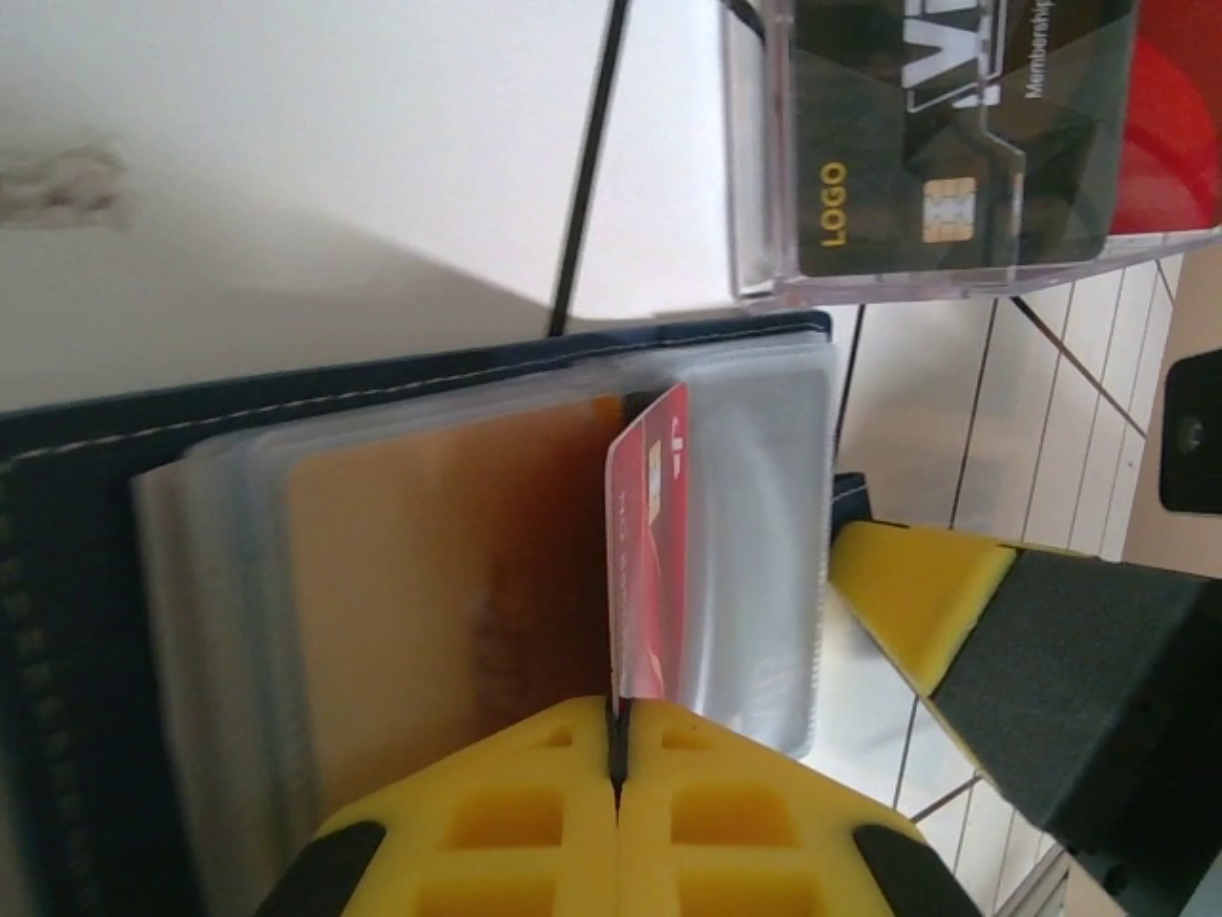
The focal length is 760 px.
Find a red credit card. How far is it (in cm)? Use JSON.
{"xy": [646, 459], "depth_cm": 10.4}
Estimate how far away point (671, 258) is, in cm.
13.3
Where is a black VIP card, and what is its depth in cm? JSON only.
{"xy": [961, 123], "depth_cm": 13.0}
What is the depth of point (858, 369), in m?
0.193
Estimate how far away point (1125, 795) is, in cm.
15.1
